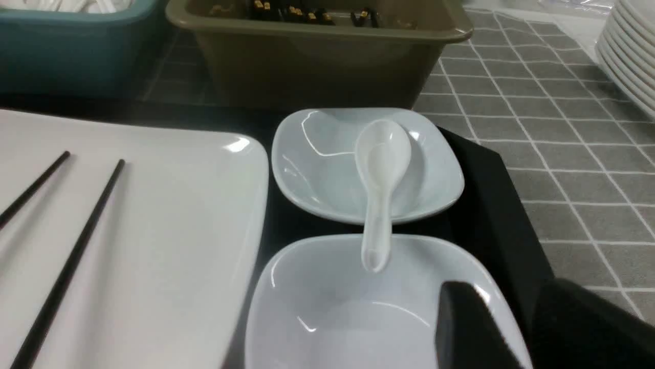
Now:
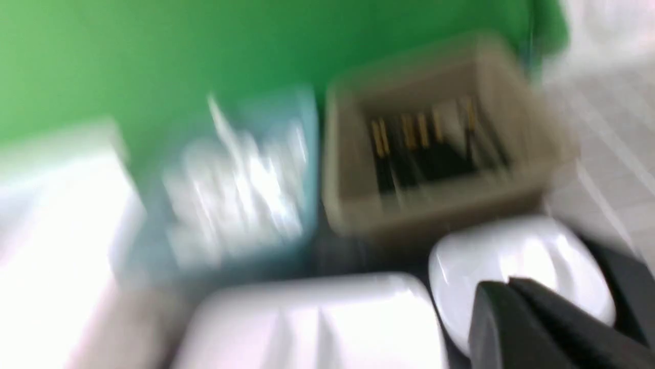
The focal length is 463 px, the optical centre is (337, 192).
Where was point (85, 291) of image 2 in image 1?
out of view
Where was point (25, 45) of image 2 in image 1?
out of view
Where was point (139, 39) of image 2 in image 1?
out of view
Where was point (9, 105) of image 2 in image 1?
out of view
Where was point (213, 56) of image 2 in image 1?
out of view
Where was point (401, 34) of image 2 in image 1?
out of view
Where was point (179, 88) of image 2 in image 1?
out of view
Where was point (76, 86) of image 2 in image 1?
out of view
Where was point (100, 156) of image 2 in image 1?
out of view
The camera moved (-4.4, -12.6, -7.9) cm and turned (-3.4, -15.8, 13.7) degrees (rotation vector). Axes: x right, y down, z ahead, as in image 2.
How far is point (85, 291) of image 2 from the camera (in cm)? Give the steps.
Match in image 1: out of view, so can't triangulate
Depth ≈ 52.8 cm
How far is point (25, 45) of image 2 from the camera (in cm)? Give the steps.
Match in image 1: out of view, so can't triangulate
Depth ≈ 62.4 cm
